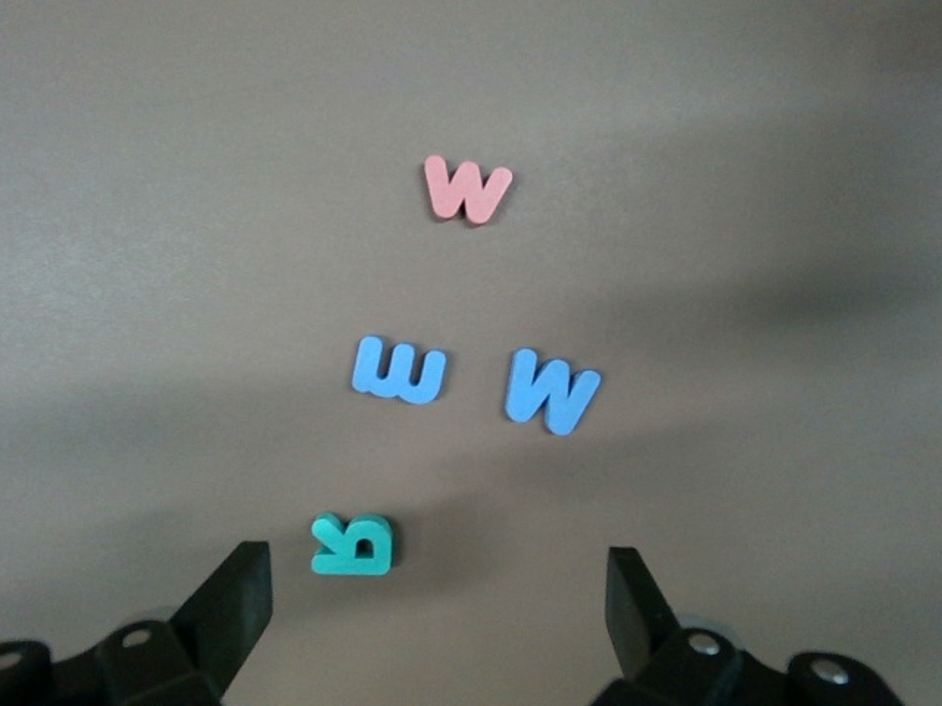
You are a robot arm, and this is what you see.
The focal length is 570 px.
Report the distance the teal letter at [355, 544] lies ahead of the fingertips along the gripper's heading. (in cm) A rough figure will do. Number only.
8

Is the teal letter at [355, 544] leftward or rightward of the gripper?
left

